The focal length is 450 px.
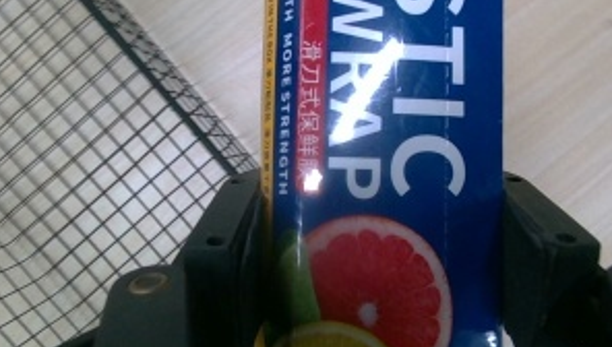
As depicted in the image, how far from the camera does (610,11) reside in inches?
9.61

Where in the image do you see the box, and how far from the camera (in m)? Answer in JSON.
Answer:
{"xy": [387, 182], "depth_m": 0.084}

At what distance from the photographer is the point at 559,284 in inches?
2.76

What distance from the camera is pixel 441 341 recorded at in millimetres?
82

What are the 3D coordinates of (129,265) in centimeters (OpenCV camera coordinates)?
(-10.4, 5.4, 26.9)

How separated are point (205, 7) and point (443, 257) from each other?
0.219 meters

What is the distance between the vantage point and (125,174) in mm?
263

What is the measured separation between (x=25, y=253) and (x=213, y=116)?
0.443 ft

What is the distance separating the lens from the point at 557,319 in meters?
0.072

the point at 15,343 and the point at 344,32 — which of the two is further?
the point at 15,343

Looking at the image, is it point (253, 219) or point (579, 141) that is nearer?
point (253, 219)

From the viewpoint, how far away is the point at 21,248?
267 mm

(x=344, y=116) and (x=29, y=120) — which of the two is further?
(x=29, y=120)

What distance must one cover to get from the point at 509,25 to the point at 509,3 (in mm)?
13

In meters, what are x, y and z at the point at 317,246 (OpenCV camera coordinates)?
(0.002, 0.014, 0.084)

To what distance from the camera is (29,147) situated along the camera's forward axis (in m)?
0.264

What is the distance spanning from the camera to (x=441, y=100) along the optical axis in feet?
0.280

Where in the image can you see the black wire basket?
(23, 133)

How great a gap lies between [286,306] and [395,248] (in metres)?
0.023
